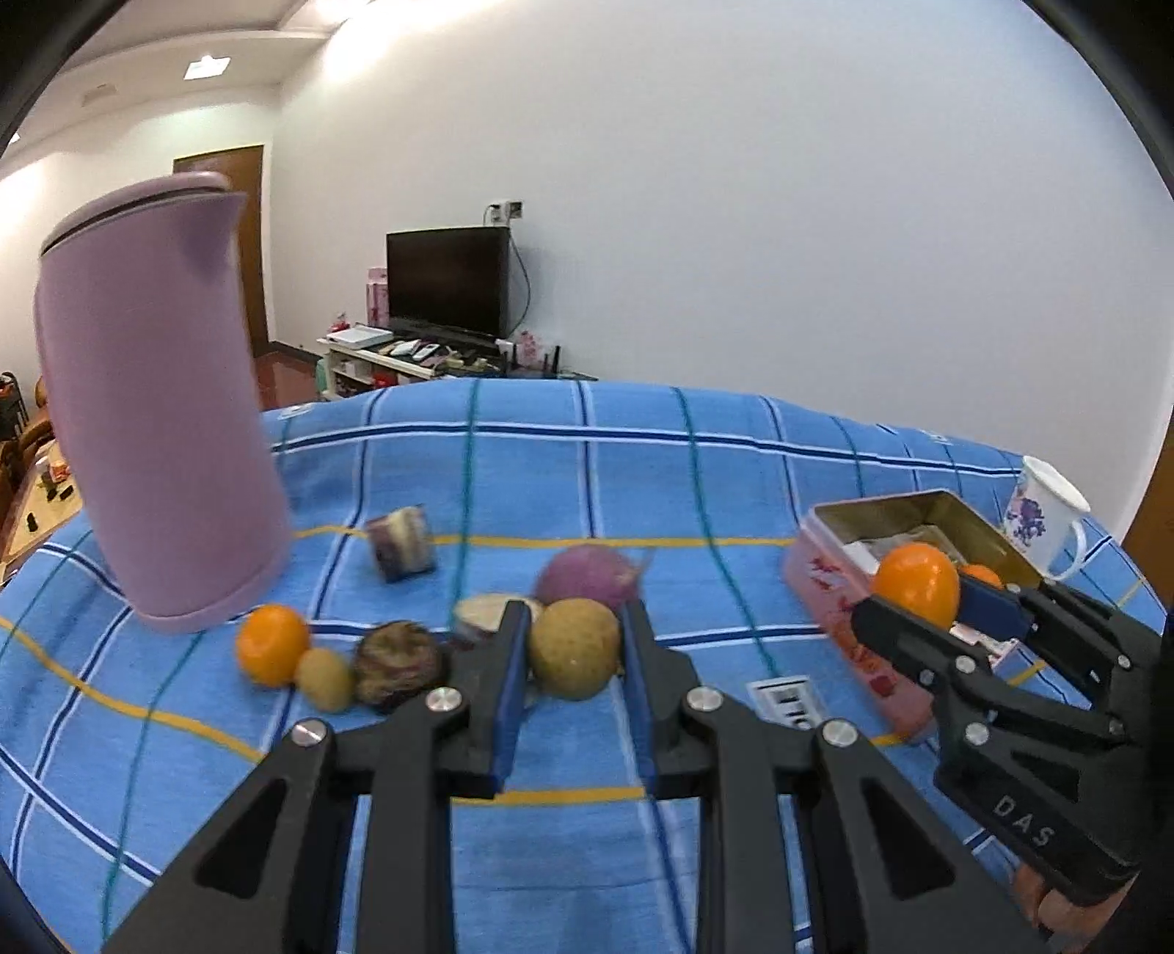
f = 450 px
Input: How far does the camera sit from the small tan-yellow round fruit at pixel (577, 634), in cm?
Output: 10.3
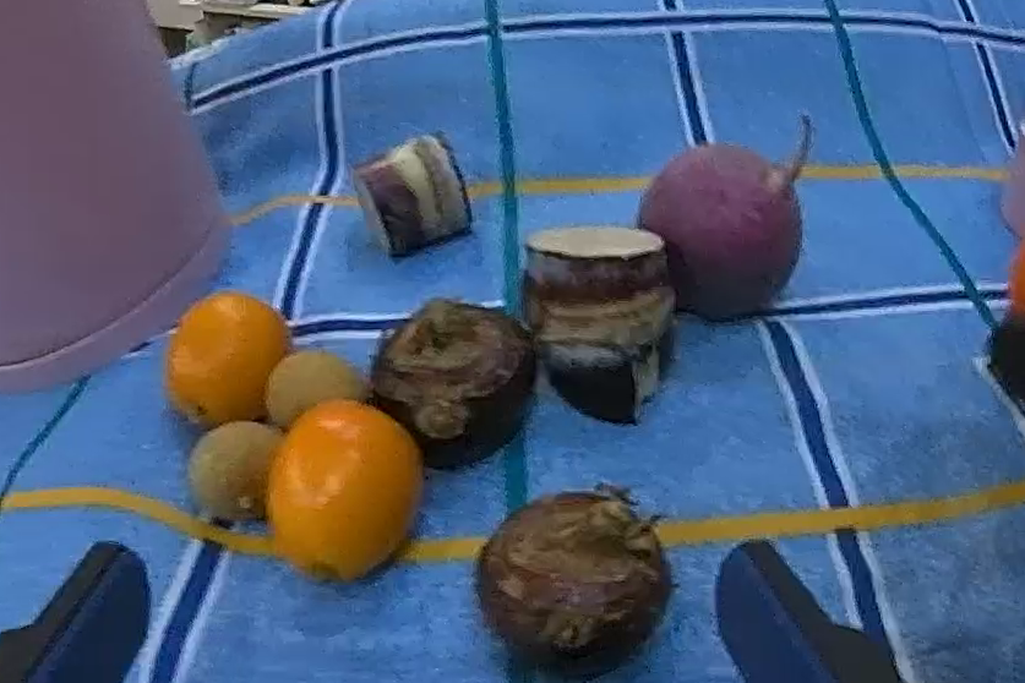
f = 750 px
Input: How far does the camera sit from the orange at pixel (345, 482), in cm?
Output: 16.0
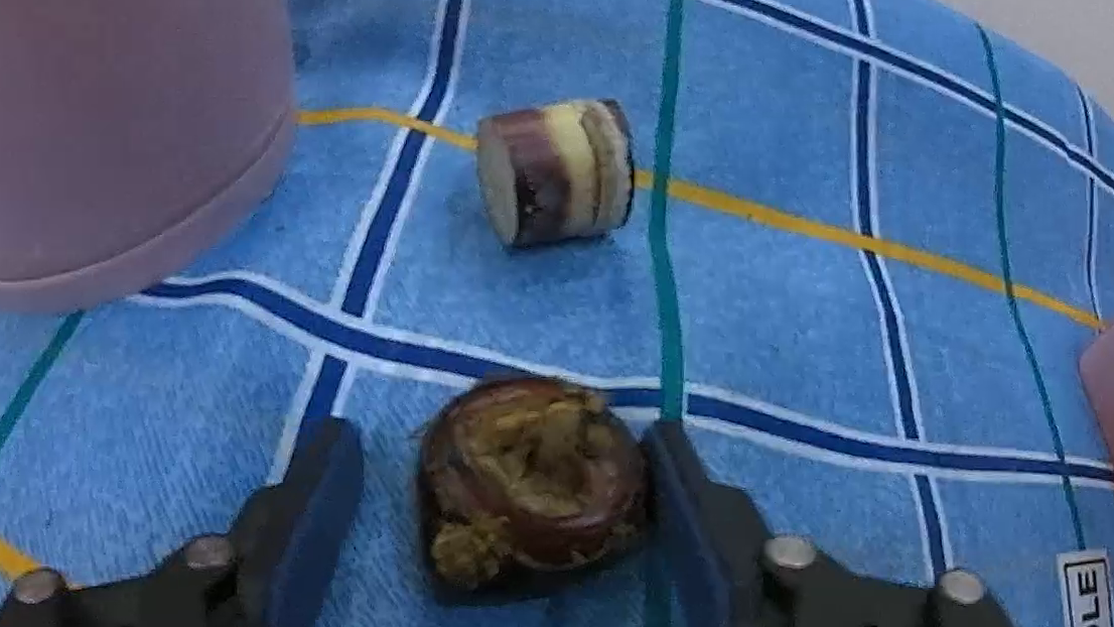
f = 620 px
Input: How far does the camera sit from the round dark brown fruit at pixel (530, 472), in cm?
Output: 10.2
